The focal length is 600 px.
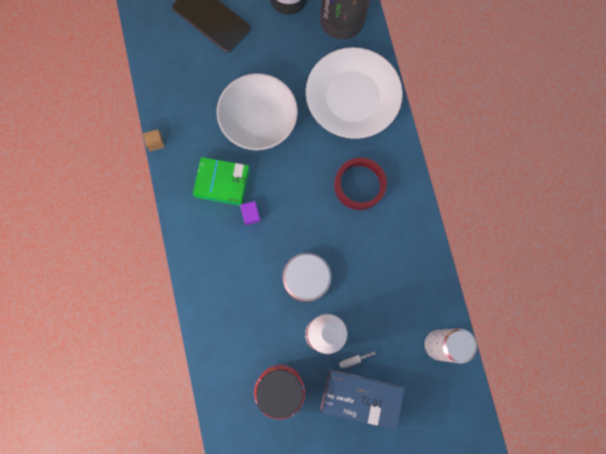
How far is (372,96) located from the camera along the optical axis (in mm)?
1148

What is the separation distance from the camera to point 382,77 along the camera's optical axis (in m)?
1.148

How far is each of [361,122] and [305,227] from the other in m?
0.228

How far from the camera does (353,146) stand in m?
1.133

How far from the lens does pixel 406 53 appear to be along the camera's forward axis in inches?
77.36

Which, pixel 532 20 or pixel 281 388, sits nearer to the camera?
pixel 281 388

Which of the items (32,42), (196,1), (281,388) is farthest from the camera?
(32,42)

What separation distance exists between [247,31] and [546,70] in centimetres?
121.1

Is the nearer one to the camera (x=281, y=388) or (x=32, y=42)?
(x=281, y=388)

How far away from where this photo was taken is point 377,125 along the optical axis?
3.688ft

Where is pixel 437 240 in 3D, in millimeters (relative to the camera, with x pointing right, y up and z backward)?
(246, -24, -1105)

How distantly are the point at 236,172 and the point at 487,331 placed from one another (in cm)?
106.9

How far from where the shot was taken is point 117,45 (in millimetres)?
1943

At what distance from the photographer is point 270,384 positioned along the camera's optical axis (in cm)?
93.7

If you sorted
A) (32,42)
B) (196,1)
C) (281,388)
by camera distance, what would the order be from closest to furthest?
(281,388) → (196,1) → (32,42)

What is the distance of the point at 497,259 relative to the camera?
1849 millimetres

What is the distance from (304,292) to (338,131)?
308 millimetres

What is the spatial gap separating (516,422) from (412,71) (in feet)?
3.687

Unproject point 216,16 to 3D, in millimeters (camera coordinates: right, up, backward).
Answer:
(-168, 410, -1165)

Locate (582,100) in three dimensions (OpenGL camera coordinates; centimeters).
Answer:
(89.7, 40.7, -195.2)

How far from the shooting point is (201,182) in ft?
3.550

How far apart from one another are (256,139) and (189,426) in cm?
99.2

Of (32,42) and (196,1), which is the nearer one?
(196,1)
